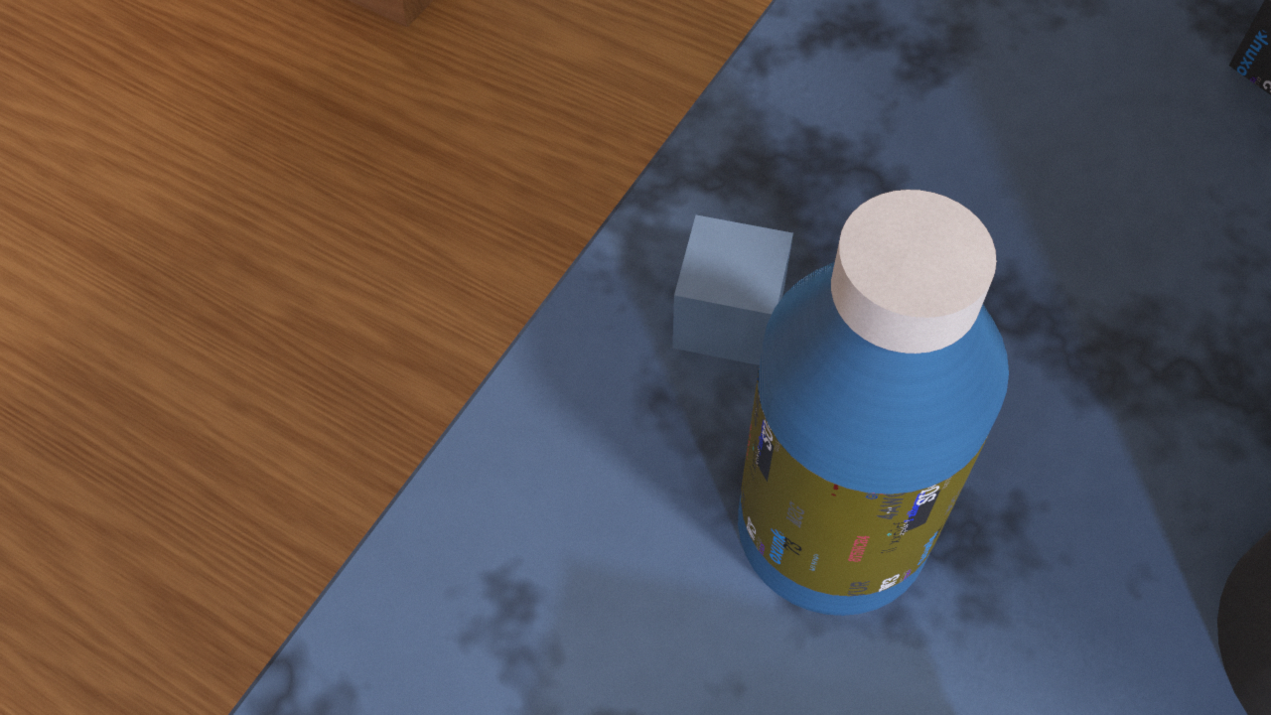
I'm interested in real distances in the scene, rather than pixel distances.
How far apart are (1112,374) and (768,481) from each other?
0.450 feet

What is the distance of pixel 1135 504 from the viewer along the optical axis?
0.365 metres

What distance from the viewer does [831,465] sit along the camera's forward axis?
0.911ft

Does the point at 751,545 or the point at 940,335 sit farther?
the point at 751,545

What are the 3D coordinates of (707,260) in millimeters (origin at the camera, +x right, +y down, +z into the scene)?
(21, -28, 374)

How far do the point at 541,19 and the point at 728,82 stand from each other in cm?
105.3

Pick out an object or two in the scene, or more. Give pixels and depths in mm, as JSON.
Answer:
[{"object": "block", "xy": [729, 288], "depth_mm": 369}]

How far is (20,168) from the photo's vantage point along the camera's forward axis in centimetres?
135.0

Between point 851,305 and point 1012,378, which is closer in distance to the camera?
point 851,305

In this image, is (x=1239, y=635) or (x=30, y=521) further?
(x=30, y=521)

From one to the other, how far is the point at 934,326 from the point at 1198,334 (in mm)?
186

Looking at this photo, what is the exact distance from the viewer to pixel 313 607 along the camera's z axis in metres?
0.353

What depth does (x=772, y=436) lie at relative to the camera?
29.2 cm

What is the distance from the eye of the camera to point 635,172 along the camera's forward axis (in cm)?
134.1

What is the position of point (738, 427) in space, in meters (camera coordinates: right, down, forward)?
(0.030, 0.020, 0.379)

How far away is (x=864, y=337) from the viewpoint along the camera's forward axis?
0.255m

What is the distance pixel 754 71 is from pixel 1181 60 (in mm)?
148

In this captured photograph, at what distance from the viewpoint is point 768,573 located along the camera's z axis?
347 millimetres
